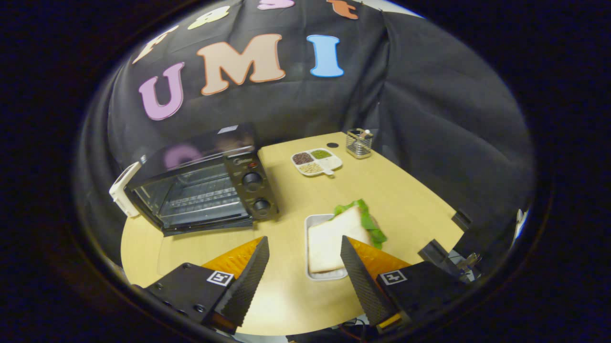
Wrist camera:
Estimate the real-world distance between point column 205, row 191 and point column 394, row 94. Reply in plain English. Around 39.8 inches.
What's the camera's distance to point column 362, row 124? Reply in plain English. Roughly 32.6 inches from the viewpoint.
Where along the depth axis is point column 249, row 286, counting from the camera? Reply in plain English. Close to 2.8 inches.
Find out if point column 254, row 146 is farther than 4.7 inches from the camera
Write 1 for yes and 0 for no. 1
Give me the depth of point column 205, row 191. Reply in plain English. The depth is 14.3 inches.
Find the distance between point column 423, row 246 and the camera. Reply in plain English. Close to 9.0 inches.
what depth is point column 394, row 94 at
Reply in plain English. About 26.1 inches.
